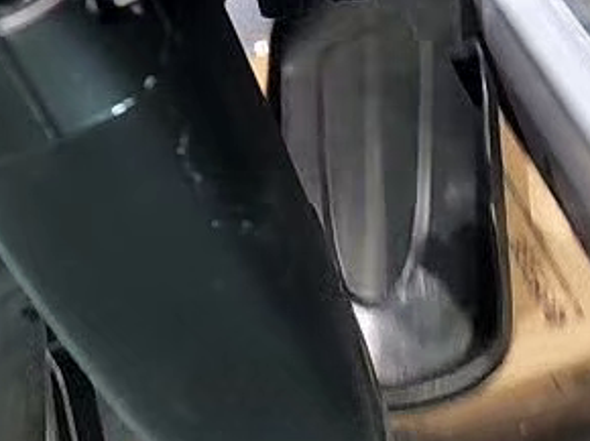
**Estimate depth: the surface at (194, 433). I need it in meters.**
0.080

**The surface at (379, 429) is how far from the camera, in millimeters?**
96

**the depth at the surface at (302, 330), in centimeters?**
7.7

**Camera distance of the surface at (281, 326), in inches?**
2.9

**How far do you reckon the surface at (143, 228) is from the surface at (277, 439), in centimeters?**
3.7

